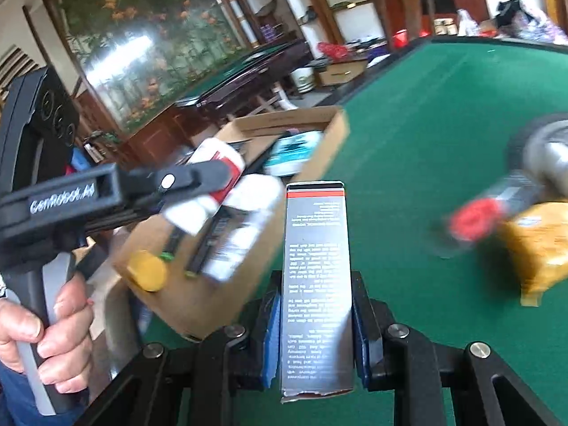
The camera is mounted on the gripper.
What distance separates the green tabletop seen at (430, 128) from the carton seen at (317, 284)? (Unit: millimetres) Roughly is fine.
271
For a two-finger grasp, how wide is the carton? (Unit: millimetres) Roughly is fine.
27
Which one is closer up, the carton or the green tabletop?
carton
